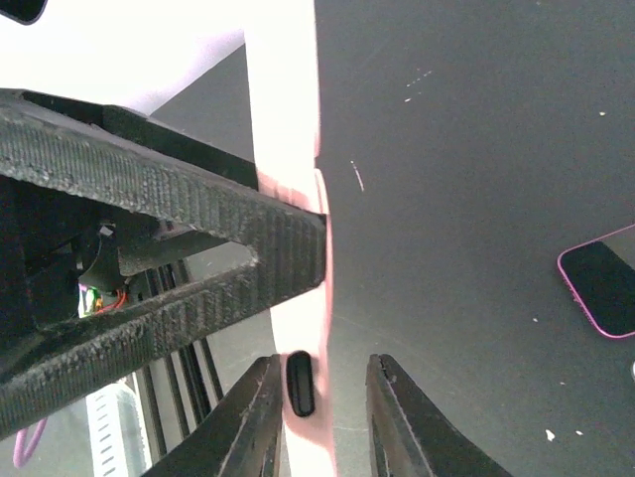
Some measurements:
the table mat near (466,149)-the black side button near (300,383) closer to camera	the black side button
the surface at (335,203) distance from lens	16 inches
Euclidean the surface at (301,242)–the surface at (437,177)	13 inches
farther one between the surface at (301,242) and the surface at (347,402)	the surface at (347,402)
